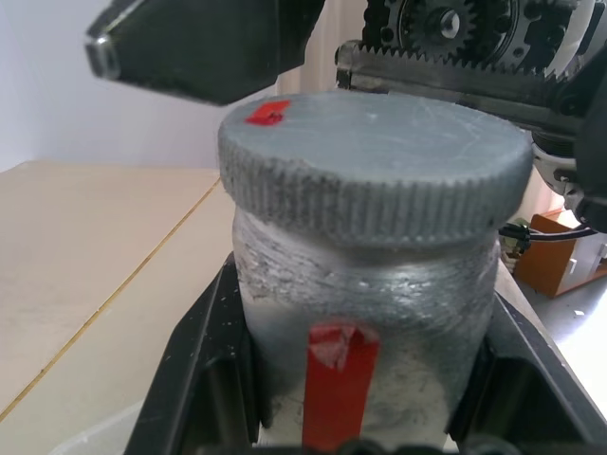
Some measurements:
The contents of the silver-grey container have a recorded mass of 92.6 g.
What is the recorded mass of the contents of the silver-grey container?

The recorded mass of the contents is 92.6 g.

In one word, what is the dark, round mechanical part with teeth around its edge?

Gear.

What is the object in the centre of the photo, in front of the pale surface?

It is a silver-grey cylindrical container with a ridged screw-on lid.

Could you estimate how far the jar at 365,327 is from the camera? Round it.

About 0.05 m

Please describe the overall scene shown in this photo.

A silver-grey container with a ridged lid and red markings stands close to the camera, with black gripper parts around it. A pale surface with a thin yellowish line extends behind it on the left. Dark machinery with toothed parts is visible at the upper right, and an orange-brown object is in the background.

